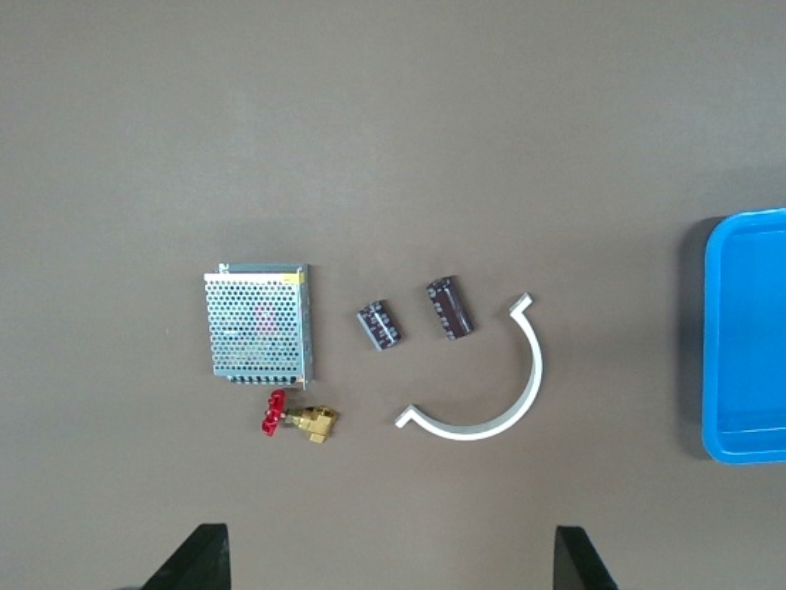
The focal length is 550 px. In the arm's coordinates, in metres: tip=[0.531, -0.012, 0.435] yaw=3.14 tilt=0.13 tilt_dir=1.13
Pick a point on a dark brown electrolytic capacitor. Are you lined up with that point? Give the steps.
Dark brown electrolytic capacitor: at (444, 298)
Spot straight below the gripper: (439, 322)
Offset right in the image ≈ 0.007 m
Offset up in the image ≈ 0.026 m
Image right, in the arm's axes = (cos(yaw), sin(yaw)) = (cos(3.14), sin(3.14)) = (-1.000, 0.002)
Image up, in the arm's axes = (-sin(yaw), cos(yaw)) = (-0.002, -1.000)
Move = offset right · image right + offset up · image up = 0.007 · (-1.000, 0.002) + 0.026 · (-0.002, -1.000) = (-0.007, -0.026) m
New position = tip + move = (0.531, -0.012) + (-0.007, -0.026) = (0.524, -0.038) m
Distance to move = √((-0.007)² + (-0.026)²) = 0.027 m
Lined up (within 0.02 m)? 0.027 ≥ 0.02, so no
